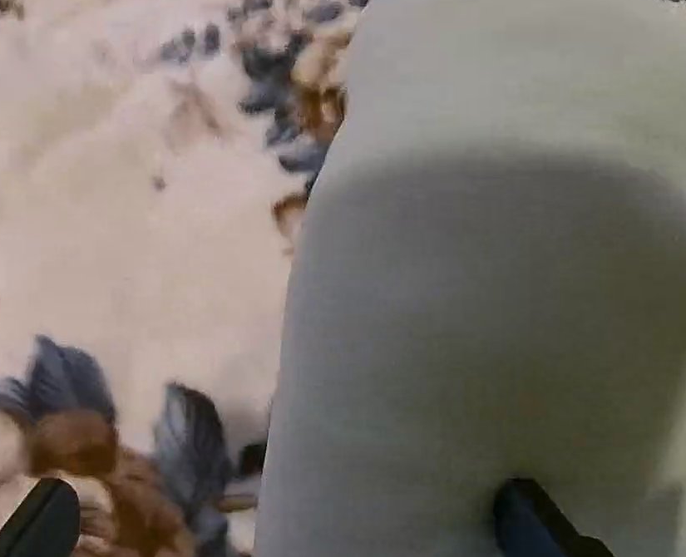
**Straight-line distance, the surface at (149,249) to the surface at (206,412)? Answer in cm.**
About 8.0 cm.

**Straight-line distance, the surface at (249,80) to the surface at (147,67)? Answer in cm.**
About 6.3 cm.

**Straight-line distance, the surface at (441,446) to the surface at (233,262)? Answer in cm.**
About 13.7 cm.

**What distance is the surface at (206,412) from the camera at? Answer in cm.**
About 19.5 cm.

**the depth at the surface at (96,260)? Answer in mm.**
About 218 mm.

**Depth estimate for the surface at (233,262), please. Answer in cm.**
About 21.9 cm.

